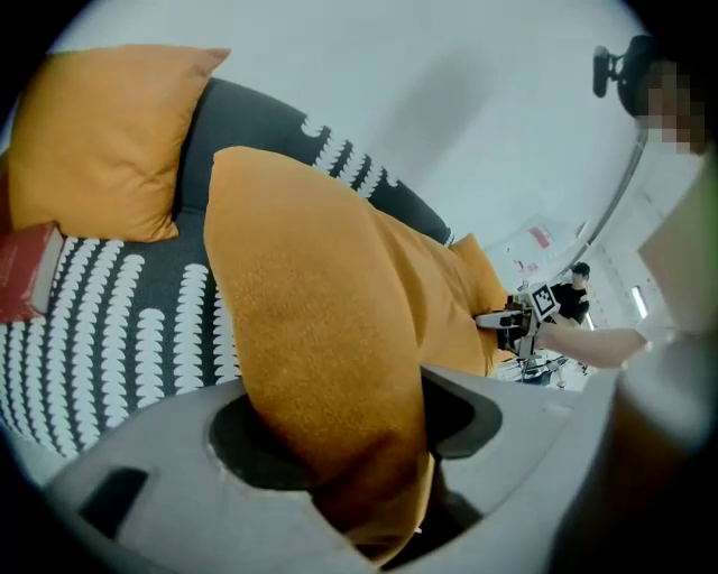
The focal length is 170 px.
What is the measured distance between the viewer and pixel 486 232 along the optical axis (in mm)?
861

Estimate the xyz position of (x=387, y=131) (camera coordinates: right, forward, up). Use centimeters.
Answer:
(7.4, 36.3, 41.8)

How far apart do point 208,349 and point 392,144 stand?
63.7 centimetres

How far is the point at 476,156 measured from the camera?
0.45 m

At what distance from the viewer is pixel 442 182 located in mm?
535

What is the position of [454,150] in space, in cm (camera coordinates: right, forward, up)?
(31.6, 43.3, 45.0)

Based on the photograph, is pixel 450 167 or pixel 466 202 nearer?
pixel 450 167

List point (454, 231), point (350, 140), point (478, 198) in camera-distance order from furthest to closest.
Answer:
point (454, 231) > point (478, 198) > point (350, 140)

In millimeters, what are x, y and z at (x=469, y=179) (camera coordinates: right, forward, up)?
(434, 540, 420)

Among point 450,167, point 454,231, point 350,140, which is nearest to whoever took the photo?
point 350,140

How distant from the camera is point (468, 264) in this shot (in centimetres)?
59.2

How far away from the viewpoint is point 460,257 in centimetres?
62.1

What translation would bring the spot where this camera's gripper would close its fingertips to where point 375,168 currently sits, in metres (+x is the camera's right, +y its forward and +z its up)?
(0.033, 0.302, 0.376)

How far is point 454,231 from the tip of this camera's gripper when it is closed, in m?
0.90

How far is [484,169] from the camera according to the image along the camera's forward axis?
0.50 meters

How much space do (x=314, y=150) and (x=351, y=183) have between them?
125mm

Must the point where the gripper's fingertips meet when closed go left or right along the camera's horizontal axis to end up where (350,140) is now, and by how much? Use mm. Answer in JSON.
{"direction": "left", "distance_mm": 33}

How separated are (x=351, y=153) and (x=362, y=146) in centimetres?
6.3

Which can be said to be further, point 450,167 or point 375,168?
point 450,167

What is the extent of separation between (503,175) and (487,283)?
50.2cm

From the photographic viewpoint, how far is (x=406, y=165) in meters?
0.46

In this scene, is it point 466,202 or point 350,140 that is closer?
point 350,140

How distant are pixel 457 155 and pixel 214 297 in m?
0.78

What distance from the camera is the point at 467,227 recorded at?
78.3 centimetres

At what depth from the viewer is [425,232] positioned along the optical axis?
2.156 feet

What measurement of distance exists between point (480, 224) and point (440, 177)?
46.3 cm
